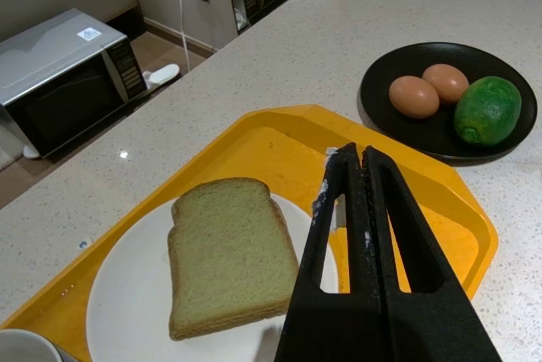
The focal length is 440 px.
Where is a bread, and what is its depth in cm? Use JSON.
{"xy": [232, 255], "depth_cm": 37.4}
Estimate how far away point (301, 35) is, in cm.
63.4
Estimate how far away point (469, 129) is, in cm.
44.6
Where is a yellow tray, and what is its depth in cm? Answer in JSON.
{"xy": [270, 147], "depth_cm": 48.8}
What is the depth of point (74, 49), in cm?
161.3
